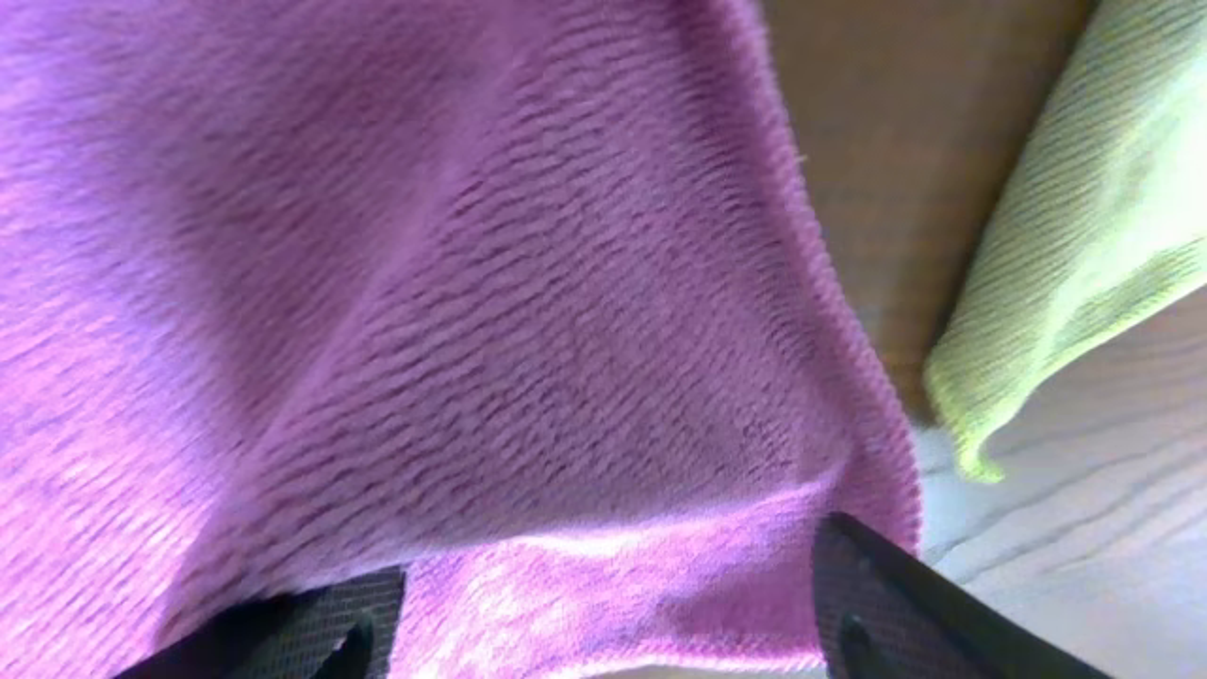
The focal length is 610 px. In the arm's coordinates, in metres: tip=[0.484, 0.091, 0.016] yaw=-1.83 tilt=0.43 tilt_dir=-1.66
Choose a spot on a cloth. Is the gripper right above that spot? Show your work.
Cloth: pixel (429, 329)
Spot straight below the gripper: (574, 526)
Offset right in the image ≈ -0.020 m
Offset up in the image ≈ 0.037 m
Image right, in the arm's axes = (cos(yaw), sin(yaw)) = (cos(-1.83), sin(-1.83)) = (-0.256, -0.967)
Image up, in the arm's axes = (-sin(yaw), cos(yaw)) = (0.967, -0.256)
Move = offset right * image right + offset up * image up = -0.020 * (-0.256, -0.967) + 0.037 * (0.967, -0.256) = (0.041, 0.010) m
Goal = tip + move = (0.484, 0.091) + (0.041, 0.010) = (0.525, 0.101) m
Length of the move = sqrt(0.041^2 + 0.010^2) = 0.042 m
Lined up (within 0.02 m)? 0.042 >= 0.02, so no
